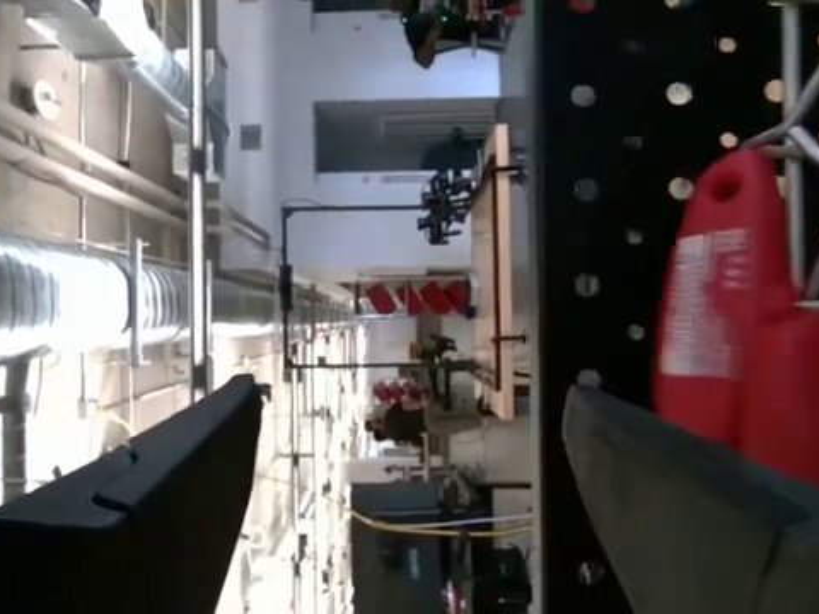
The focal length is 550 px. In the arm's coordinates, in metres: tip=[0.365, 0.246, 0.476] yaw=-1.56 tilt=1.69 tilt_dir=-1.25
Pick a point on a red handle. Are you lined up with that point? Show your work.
Red handle: pixel (772, 410)
Spot straight below the gripper: (772, 438)
Gap right in the picture ≈ 0.005 m
Gap up in the picture ≈ -0.003 m
Picture right, in the arm's axes = (cos(yaw), sin(yaw)) = (cos(-1.56), sin(-1.56)) = (0.011, -1.000)
Picture up, in the arm's axes = (-sin(yaw), cos(yaw)) = (1.000, 0.011)
Move = gap right × picture right + gap up × picture up = 0.005 × (0.011, -1.000) + (-0.003) × (1.000, 0.011) = (-0.003, -0.005) m
Goal = tip + move = (0.365, 0.246) + (-0.003, -0.005) = (0.362, 0.241) m
Length of the move = √((-0.003)² + (-0.005)²) = 0.006 m
Lined up (within 0.02 m)? 0.006 < 0.02, so yes
